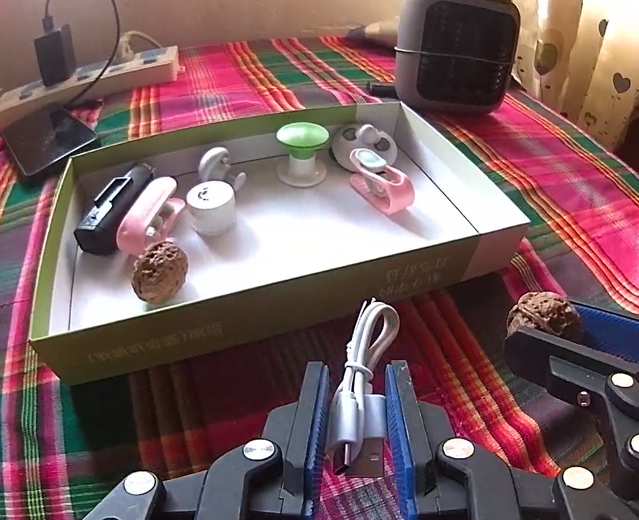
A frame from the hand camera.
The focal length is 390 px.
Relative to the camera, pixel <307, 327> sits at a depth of 17.7 cm.
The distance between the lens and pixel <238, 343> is 16.4 cm.
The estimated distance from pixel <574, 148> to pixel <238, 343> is 39.0 cm.
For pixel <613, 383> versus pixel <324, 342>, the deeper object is pixel <324, 342>.
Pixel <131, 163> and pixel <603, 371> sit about 27.2 cm from each other.
